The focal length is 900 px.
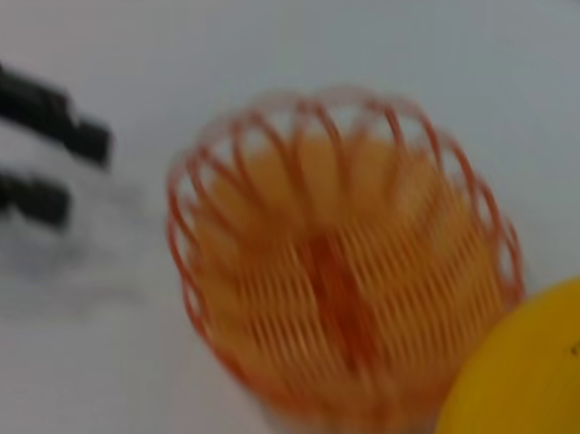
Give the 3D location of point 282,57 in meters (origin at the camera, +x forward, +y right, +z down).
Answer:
(0.532, -0.004, -0.094)

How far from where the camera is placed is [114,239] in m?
0.419

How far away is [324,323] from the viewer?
35.6cm

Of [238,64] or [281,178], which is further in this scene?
[238,64]

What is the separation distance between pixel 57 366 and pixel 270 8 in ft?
0.993

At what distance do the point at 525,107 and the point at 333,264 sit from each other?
6.17 inches

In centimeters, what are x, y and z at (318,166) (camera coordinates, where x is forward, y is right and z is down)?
(40.2, 1.3, -2.3)

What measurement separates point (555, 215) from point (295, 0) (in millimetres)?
257

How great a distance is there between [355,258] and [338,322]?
35mm

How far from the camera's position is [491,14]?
544 millimetres

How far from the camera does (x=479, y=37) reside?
524 millimetres

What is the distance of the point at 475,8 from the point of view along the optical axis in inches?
21.76

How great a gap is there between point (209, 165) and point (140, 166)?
64mm

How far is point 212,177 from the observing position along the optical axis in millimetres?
394

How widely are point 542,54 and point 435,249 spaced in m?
0.194

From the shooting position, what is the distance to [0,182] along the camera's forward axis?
352 millimetres

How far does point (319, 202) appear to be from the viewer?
1.310 ft

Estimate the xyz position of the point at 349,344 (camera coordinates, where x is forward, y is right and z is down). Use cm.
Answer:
(34.6, 2.3, 5.0)

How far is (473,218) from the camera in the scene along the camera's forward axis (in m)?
0.358

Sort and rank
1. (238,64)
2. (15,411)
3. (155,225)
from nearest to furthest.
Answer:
(15,411)
(155,225)
(238,64)

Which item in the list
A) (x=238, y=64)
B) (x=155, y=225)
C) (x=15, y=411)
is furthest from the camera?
(x=238, y=64)

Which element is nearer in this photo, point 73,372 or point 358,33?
point 73,372

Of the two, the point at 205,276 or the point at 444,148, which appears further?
the point at 444,148
